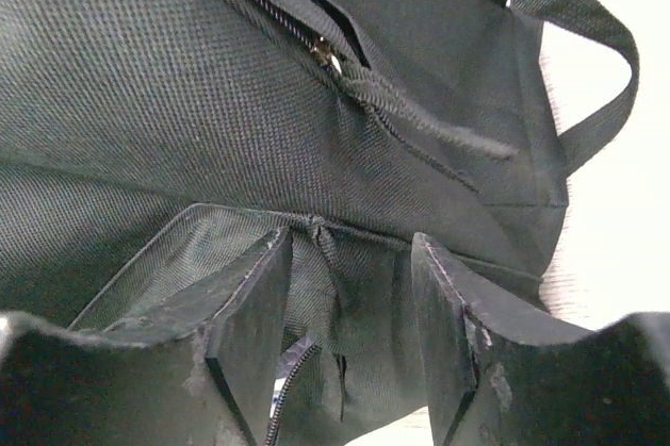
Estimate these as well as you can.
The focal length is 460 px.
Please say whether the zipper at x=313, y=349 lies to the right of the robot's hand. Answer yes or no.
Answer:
no
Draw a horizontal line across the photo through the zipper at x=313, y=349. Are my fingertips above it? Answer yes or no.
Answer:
Yes.
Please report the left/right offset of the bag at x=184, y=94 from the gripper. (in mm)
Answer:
Approximately 38mm to the left.
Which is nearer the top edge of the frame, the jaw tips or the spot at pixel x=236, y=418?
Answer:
The jaw tips are closer to the top edge than the spot at pixel x=236, y=418.
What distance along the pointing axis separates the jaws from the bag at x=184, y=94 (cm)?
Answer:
Around 0.5cm forward.
